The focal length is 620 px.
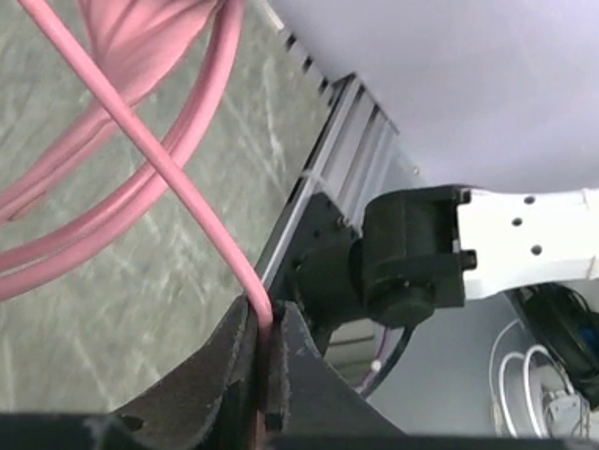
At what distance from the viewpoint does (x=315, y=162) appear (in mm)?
586

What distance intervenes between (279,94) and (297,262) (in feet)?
0.555

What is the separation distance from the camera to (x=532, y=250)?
39.3 cm

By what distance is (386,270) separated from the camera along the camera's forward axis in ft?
1.333

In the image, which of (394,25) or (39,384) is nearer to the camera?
(39,384)

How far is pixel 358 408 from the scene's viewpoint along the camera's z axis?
8.1cm

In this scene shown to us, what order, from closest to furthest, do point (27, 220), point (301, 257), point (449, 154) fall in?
point (27, 220)
point (301, 257)
point (449, 154)

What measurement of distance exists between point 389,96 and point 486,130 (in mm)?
117

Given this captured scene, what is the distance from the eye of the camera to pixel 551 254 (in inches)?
15.15

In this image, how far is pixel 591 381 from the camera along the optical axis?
806 millimetres

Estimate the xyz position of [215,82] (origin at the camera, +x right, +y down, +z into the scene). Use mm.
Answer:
(-25, -42, 182)

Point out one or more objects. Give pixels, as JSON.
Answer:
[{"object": "pink cable", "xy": [112, 113]}]

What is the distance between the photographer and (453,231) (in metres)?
0.408

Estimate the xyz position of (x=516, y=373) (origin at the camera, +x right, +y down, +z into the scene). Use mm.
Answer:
(267, 183, 748)

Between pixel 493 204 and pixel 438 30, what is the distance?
0.974 ft

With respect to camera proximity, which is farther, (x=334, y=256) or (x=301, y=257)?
(x=301, y=257)

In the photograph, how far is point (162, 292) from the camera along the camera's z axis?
40.2 cm

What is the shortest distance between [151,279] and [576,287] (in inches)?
27.60
